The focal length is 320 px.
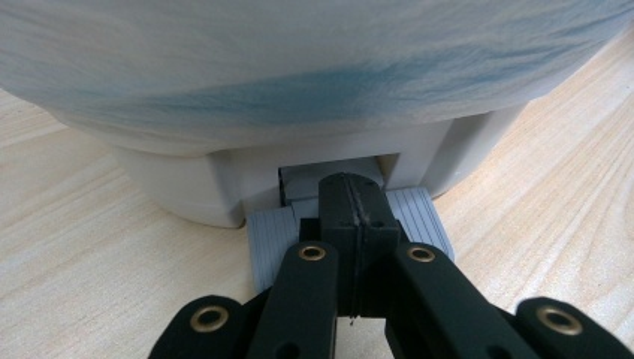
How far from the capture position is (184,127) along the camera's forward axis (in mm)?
64

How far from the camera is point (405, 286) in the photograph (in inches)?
2.51

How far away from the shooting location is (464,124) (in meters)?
0.095

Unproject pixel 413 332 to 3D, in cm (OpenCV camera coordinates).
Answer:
(1.9, 3.0, 6.3)

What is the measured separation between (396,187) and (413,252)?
37 millimetres

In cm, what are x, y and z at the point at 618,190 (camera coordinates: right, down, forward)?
(13.4, 0.5, 14.2)

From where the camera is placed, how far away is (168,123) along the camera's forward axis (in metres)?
0.062

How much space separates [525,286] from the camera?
115 mm

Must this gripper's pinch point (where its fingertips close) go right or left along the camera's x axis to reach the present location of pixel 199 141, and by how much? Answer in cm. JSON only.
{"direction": "left", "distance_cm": 3.6}

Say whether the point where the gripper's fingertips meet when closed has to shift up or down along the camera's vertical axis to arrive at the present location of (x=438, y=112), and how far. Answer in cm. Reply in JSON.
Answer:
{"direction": "up", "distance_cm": 2.1}

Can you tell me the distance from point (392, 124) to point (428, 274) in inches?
1.24

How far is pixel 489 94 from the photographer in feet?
0.224

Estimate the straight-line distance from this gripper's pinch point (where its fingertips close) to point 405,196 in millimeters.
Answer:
20

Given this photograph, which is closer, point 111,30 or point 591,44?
point 111,30

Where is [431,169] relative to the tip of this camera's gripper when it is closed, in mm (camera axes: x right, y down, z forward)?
(31, -10, 4)

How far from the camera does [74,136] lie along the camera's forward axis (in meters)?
0.151

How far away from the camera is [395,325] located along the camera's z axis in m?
0.070

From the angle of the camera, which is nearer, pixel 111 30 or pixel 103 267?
pixel 111 30

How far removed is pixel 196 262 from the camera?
116mm

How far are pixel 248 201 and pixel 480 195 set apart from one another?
100 mm

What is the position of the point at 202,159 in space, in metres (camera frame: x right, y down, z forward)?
(-0.028, -0.005, 0.080)

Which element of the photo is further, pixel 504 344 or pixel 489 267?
pixel 489 267

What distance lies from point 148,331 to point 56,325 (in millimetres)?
29

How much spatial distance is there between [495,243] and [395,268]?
0.077 meters

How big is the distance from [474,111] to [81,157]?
0.157 meters

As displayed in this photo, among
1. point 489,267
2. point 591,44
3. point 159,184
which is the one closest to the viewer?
point 591,44

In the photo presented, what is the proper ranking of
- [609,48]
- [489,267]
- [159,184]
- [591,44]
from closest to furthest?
1. [591,44]
2. [159,184]
3. [489,267]
4. [609,48]
